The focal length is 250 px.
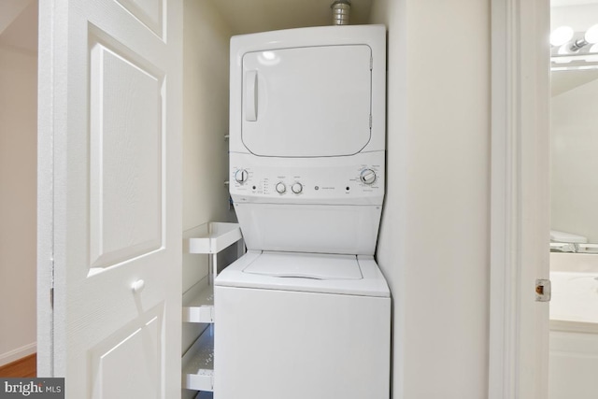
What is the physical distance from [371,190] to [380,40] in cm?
77

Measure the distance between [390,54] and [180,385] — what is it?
1.91m

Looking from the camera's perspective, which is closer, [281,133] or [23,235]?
[281,133]

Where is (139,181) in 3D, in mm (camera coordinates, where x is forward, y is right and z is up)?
(897, -577, 64)

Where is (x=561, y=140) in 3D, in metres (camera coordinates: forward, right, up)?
(1.45, 1.53, 0.34)

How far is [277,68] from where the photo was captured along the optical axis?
4.51 ft

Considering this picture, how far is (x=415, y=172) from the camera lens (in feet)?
2.86

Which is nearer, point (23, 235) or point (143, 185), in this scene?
point (143, 185)

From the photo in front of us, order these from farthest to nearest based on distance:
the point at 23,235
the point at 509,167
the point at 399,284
1. the point at 23,235
2. the point at 399,284
3. the point at 509,167

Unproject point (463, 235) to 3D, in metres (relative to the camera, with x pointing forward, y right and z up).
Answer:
(0.85, 0.57, -0.12)

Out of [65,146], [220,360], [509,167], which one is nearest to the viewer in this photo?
[65,146]

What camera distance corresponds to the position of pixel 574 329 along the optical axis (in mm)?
1047

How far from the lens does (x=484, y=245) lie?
847mm

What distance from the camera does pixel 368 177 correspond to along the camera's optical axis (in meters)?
1.29

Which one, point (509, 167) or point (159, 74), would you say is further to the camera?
point (159, 74)

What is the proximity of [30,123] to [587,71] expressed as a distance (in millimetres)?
3434

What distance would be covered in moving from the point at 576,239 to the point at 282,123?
184 centimetres

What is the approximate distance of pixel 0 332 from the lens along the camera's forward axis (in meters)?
1.66

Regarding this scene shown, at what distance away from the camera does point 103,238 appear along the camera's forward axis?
742mm

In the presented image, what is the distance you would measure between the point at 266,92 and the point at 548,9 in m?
1.14

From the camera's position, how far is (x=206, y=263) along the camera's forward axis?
167cm

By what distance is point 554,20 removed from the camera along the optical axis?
1417mm

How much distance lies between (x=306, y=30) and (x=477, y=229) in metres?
1.27
